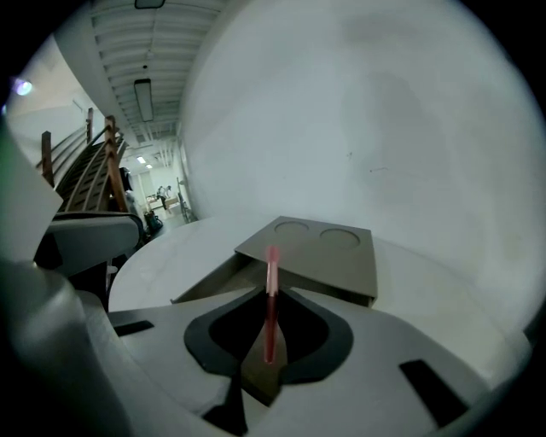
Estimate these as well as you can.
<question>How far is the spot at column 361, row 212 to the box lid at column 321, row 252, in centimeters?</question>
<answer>20.5 centimeters.</answer>
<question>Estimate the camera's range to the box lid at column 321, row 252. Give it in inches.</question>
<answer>8.3 inches.</answer>
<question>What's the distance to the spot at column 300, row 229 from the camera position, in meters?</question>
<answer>0.295 meters.</answer>
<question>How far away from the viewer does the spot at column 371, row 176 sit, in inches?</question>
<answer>10.6 inches.</answer>
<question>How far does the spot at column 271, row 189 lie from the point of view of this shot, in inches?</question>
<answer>21.8 inches.</answer>
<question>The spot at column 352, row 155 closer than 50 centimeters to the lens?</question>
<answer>Yep.</answer>
